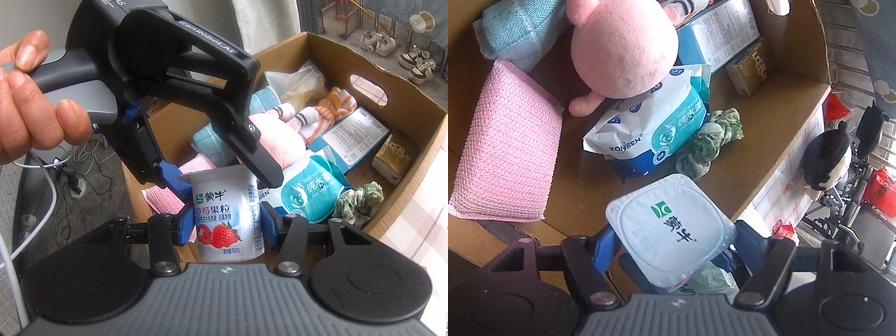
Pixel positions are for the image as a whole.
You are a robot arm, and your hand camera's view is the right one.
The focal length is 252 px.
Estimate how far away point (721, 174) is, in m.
0.278
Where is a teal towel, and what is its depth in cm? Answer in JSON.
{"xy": [558, 5], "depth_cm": 12.5}
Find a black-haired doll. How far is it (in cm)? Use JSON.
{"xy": [826, 159], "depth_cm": 49.0}
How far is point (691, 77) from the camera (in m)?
0.223
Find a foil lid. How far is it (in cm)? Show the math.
Location: (672, 230)
Opposite edges: (630, 255), (708, 198)
Size in pixels = √((708 − 630)² + (255 − 198)²) = 97 px
Actual size ≈ 5.0 cm
Depth = focal length × actual size ÷ size in pixels = 252 × 5.0 ÷ 97 = 13.0 cm
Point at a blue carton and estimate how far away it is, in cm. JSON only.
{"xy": [722, 29], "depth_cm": 26.7}
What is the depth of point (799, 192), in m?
0.665
